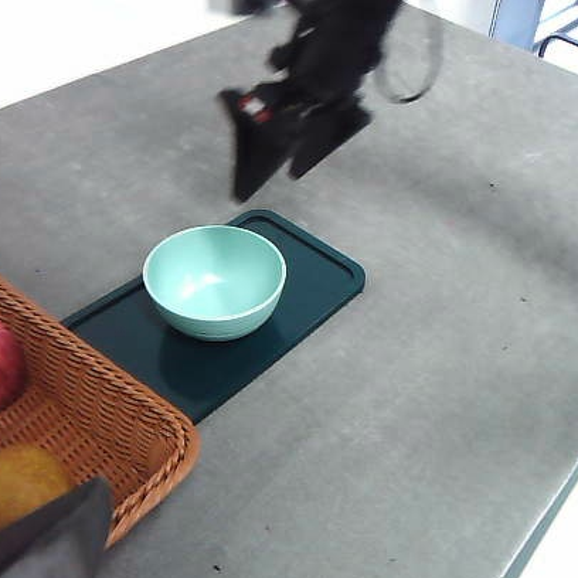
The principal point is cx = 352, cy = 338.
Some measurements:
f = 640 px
Please provide the x, y, z coordinates, in centimetres, of the golden fruit in a frame centered at the closed fingertips of the gripper and aligned with the camera (x right, y down, z forward).
[-21.3, 6.3, 28.7]
